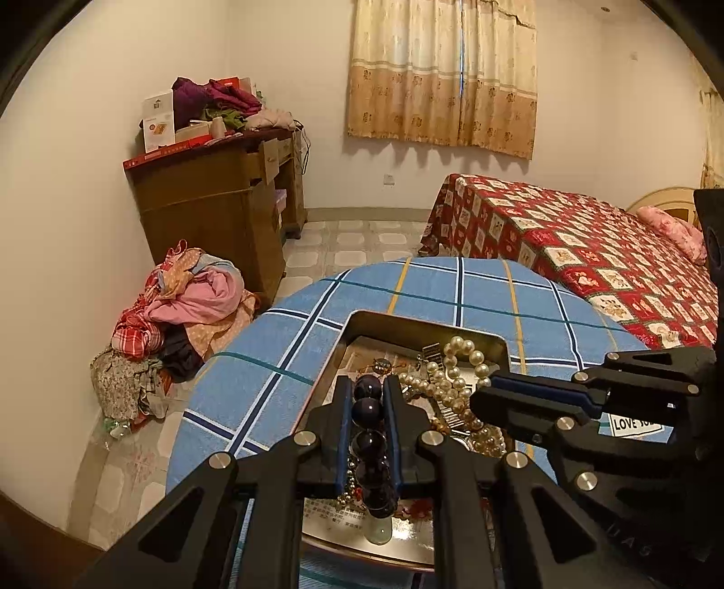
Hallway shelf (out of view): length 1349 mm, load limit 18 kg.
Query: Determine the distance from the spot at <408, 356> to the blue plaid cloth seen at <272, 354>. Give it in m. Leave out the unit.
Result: 0.135
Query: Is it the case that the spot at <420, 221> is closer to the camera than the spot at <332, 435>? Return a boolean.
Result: False
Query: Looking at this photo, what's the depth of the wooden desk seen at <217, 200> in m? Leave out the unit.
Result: 0.910
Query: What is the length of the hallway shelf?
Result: 1349 mm
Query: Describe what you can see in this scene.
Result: A black gripper is over a tray of beaded jewelry on a table with a blue plaid cloth, and dark round beads are between its fingers. Behind the table is a bedroom with a bed under a red patterned cover, a cluttered brown desk and curtains on the back wall. A pile of clothes lies on the floor to the left.
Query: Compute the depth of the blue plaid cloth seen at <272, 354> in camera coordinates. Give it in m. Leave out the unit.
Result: 0.263
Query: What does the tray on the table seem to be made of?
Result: Shiny metal
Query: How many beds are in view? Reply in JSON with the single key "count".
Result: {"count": 1}
